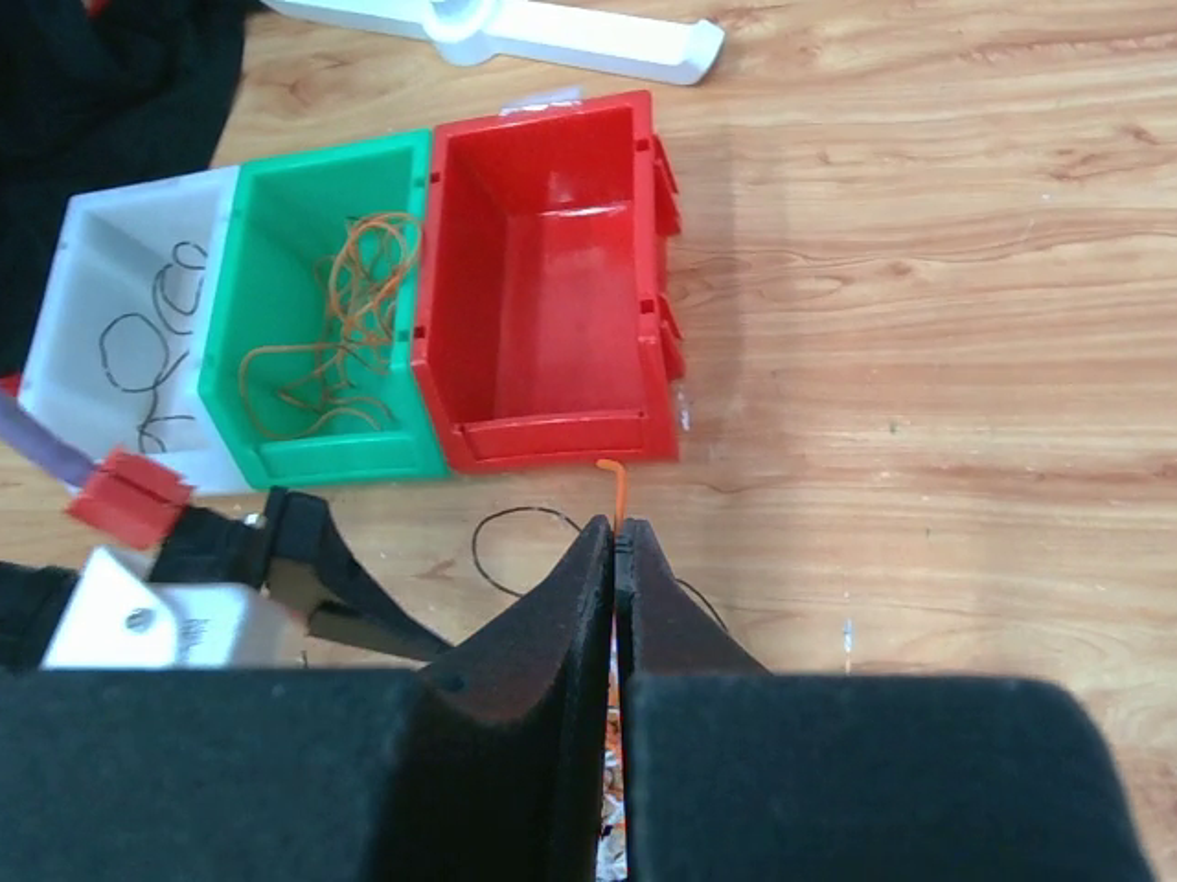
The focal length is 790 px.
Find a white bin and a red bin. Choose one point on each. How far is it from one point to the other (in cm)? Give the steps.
White bin: pixel (111, 377), depth ≈ 47.6 cm
Red bin: pixel (543, 331), depth ≈ 45.5 cm
Gap in the image plane ≈ 26.7 cm
Depth gap = 47.6 − 45.5 = 2.1 cm
Straight-line distance = √(gap in the image plane² + depth gap²) = √(26.7² + 2.1²) = 26.8 cm
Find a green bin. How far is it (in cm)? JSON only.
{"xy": [311, 192], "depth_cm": 45.1}
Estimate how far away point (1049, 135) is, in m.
0.421
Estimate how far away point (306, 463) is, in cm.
42.2
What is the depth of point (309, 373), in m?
0.472
